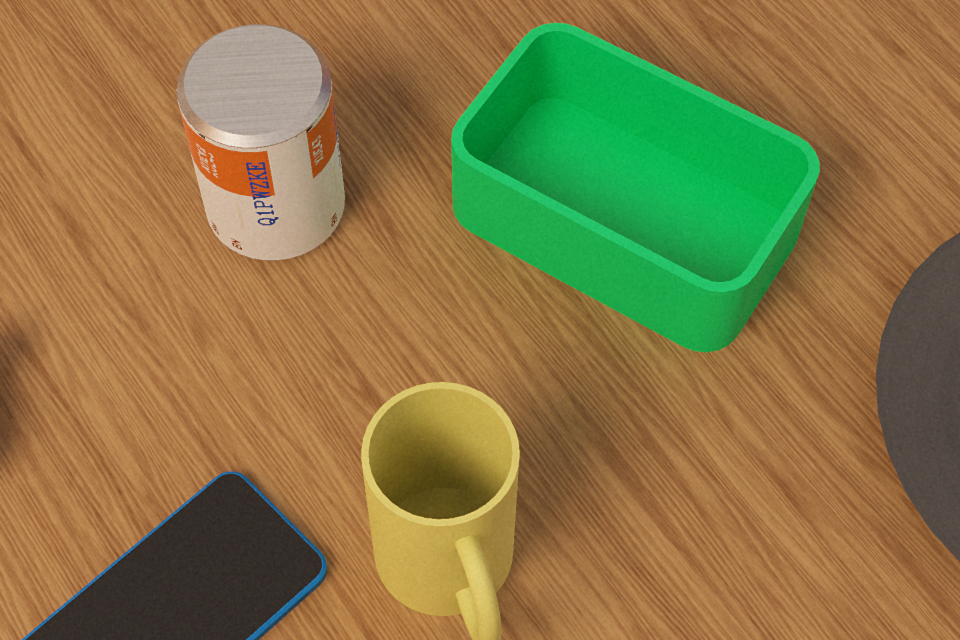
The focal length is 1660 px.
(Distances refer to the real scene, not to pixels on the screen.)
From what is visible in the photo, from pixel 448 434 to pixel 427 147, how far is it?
215 mm

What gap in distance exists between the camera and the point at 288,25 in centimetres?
94.8

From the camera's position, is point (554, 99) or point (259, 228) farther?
point (554, 99)

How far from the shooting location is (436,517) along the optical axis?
79.6 centimetres

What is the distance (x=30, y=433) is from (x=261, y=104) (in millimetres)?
201

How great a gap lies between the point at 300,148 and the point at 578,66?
177 millimetres

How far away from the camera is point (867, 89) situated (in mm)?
929

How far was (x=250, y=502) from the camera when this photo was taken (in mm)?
794

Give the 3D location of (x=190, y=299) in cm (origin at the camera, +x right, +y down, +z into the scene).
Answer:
(-15.0, -1.1, 85.9)

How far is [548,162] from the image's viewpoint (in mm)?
899

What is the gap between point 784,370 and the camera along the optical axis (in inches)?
33.11

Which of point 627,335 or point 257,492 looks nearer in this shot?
point 257,492

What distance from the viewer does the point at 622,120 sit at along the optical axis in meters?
0.904

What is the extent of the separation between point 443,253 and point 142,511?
20.6 cm

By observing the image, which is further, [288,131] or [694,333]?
[694,333]

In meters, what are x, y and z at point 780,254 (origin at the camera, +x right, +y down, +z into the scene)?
(0.153, -0.033, 0.842)

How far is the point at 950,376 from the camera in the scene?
830mm
